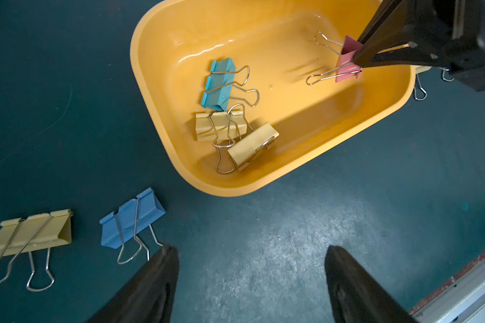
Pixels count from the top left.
### How far forward is the blue clip located at column 131, row 222, measured from the fingertips along where the gripper points?
2.9 inches

### Is the gripper's aim off the teal clip located at column 218, row 85 by no more than 1 inch? True or false?
false

### For alignment with the yellow clip located at column 32, row 233, what lateral step should the arm take?
7.2 inches to the left

### Give the along-axis distance from the fingertip plane to the teal clip located at column 218, row 85.
6.4 inches

### How far should the hand move laterally to line up with the blue clip located at column 131, row 222?
4.3 inches to the left

